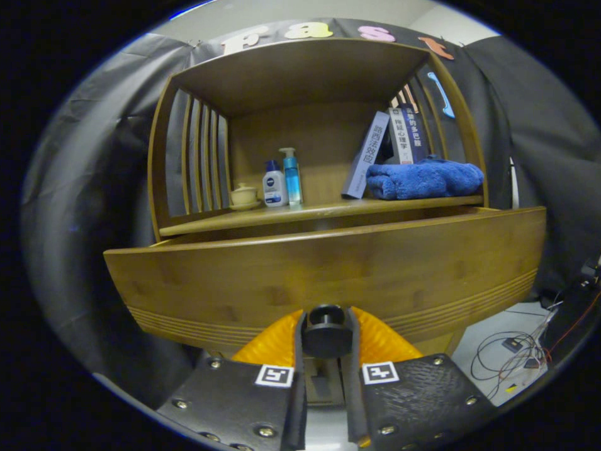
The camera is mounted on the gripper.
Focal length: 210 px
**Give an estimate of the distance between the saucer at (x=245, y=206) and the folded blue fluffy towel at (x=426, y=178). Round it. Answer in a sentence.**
Measured in 3D, the distance from the saucer at (x=245, y=206) to the folded blue fluffy towel at (x=426, y=178) is 0.43 meters.

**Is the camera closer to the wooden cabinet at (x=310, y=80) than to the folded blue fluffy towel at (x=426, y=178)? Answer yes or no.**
No.

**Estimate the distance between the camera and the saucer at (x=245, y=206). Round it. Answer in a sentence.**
Along the camera's viewing axis, the saucer at (x=245, y=206) is 0.53 meters out.

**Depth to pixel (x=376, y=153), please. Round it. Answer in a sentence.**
Pixel (x=376, y=153) is at a depth of 0.41 meters.

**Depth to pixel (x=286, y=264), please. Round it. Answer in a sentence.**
Pixel (x=286, y=264) appears at a camera distance of 0.16 meters.

